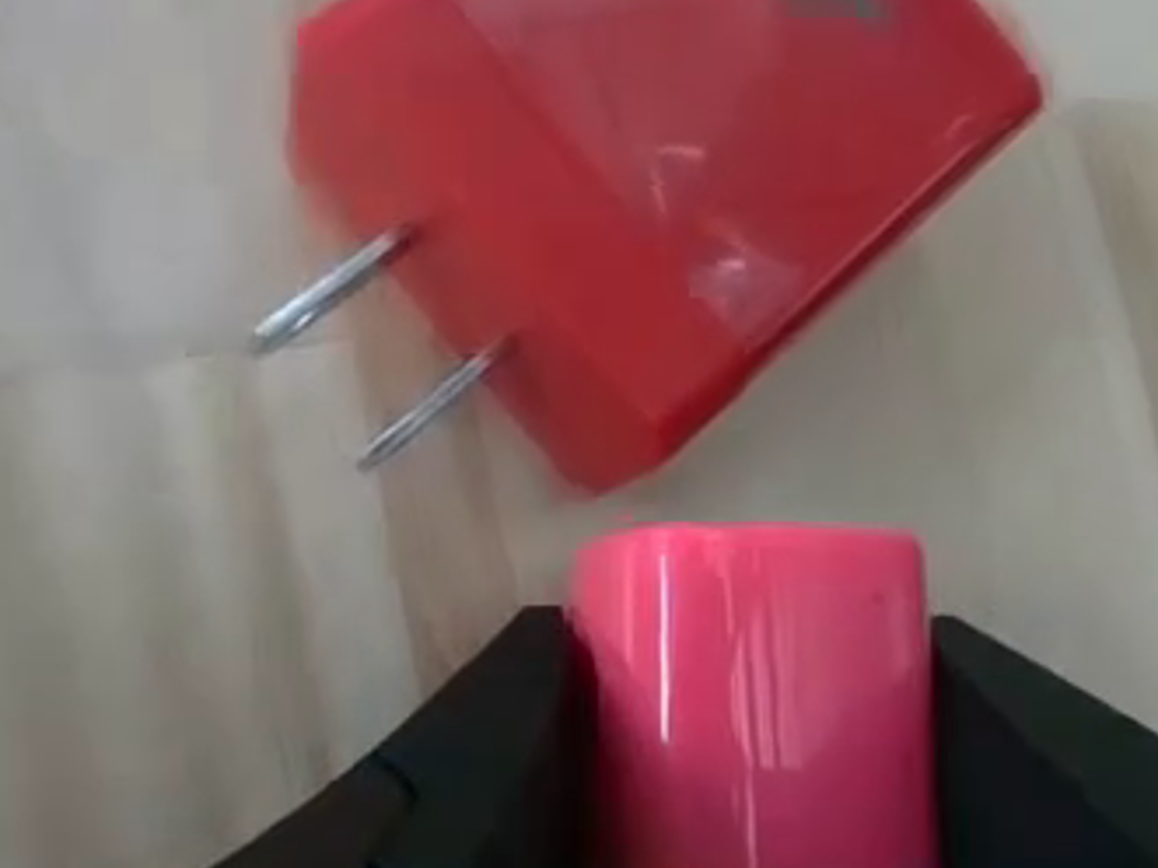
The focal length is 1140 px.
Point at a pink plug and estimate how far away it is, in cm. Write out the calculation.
Position in the image: (757, 736)
Edges: (594, 810), (933, 802)
Size in pixels = √((933 − 594)² + (810 − 802)²) = 339 px
Actual size ≈ 2.6 cm
Distance = focal length × actual size / size in pixels = 1140 × 2.6 / 339 = 8.7 cm
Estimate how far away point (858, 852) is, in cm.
8.4
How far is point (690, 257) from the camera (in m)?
0.092
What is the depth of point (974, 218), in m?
0.136
